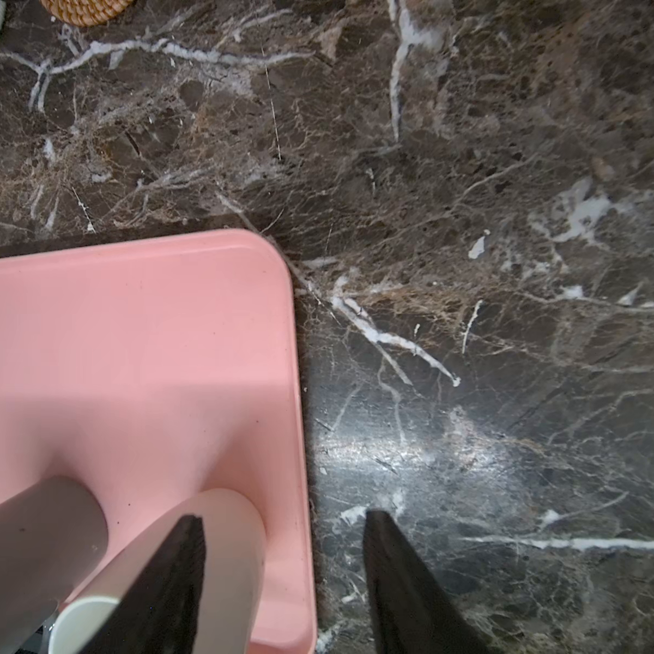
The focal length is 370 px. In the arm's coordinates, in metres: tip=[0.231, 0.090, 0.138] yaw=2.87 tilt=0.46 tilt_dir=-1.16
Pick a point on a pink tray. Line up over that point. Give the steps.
Pink tray: pixel (105, 364)
Going straight down, the gripper lands at: (346, 389)
Error right in the picture: about -0.170 m
Error up in the picture: about 0.006 m
Picture right, in the arm's axes = (cos(yaw), sin(yaw)) = (cos(2.87), sin(2.87)) = (-0.963, 0.268)
Picture up, in the arm's axes = (-sin(yaw), cos(yaw)) = (-0.268, -0.963)
Move = error right * picture right + error up * picture up = -0.170 * (-0.963, 0.268) + 0.006 * (-0.268, -0.963) = (0.162, -0.051) m
Target = tip + move = (0.231, 0.090) + (0.162, -0.051) = (0.393, 0.039) m
Distance to move = sqrt(0.162^2 + (-0.051)^2) = 0.170 m
Lined up already (within 0.02 m)? 0.170 >= 0.02, so no
